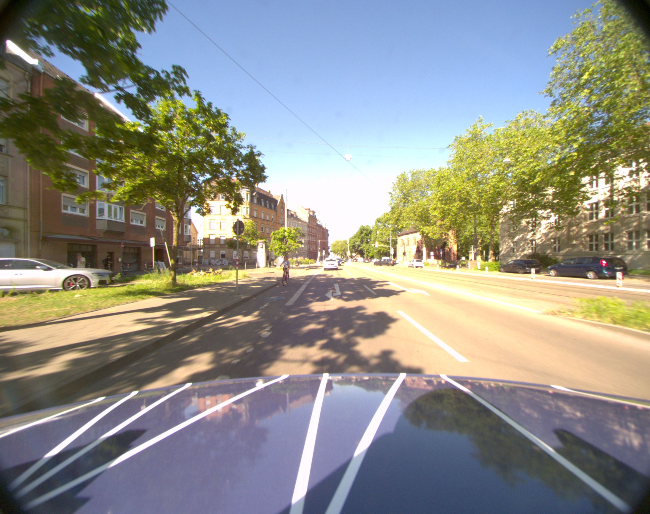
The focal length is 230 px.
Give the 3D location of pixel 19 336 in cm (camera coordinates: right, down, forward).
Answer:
(-588, 148, 439)

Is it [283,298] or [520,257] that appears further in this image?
[520,257]

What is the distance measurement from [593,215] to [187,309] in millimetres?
39263

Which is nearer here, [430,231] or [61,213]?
[61,213]

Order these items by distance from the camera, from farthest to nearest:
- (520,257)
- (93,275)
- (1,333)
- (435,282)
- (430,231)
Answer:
1. (430,231)
2. (520,257)
3. (435,282)
4. (93,275)
5. (1,333)

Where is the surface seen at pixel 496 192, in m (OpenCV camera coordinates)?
(18.38, -7.23, 24.60)

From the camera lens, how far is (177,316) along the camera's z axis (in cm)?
619

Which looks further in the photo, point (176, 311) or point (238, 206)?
point (238, 206)

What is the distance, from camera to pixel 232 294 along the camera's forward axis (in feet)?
32.1

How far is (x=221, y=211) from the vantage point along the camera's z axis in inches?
2093

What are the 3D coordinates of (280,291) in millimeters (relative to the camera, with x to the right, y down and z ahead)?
(-2313, 1611, 11481)

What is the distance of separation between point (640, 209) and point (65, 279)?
138 ft

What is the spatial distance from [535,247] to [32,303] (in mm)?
46399

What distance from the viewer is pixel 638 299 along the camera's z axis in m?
8.03

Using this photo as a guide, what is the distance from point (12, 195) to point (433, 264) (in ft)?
165

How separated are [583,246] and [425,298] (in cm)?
3131

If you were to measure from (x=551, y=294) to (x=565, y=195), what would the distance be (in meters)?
13.6

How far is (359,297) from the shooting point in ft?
30.2

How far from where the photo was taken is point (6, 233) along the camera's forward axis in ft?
55.7

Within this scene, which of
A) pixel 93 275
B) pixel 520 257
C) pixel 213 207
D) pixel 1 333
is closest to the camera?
pixel 1 333

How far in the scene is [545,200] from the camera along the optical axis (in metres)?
25.5

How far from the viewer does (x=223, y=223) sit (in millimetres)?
53212

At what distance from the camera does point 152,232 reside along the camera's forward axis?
29148 millimetres
